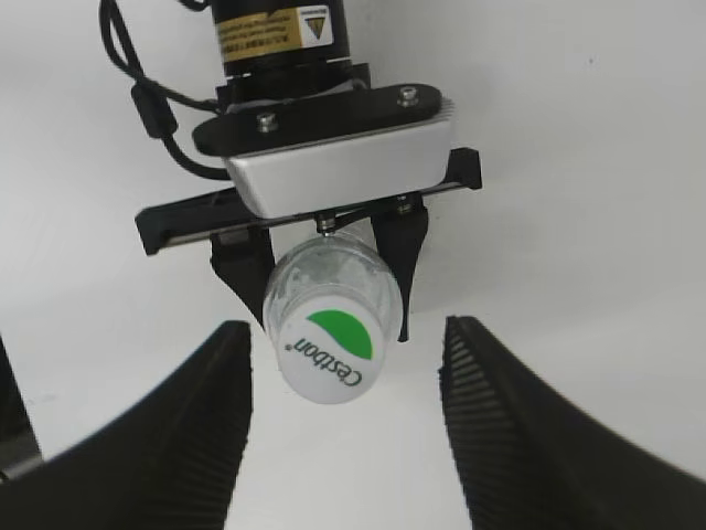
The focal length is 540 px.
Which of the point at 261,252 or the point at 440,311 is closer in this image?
the point at 261,252

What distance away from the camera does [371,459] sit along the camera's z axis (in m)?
0.34

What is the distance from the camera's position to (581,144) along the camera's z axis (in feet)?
1.09

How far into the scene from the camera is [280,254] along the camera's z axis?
0.32 meters

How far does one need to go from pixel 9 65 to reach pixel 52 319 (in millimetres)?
149

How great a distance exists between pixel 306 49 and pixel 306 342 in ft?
0.41

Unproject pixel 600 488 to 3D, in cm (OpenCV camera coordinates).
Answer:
(2.8, 2.8, 6.2)

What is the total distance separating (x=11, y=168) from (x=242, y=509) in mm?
246

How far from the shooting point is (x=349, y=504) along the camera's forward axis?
341mm

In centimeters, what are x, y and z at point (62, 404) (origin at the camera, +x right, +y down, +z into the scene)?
(-17.7, 9.6, 32.8)

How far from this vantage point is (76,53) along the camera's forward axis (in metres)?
0.32

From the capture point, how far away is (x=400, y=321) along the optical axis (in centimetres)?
24.8

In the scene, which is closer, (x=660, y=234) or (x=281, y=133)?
(x=281, y=133)

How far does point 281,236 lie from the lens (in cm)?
32.2

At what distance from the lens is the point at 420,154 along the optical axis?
17.6 centimetres

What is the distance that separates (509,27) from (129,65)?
216mm

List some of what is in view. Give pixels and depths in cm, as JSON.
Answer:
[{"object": "cap", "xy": [325, 349], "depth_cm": 16.0}]

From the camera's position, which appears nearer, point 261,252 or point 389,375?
point 261,252
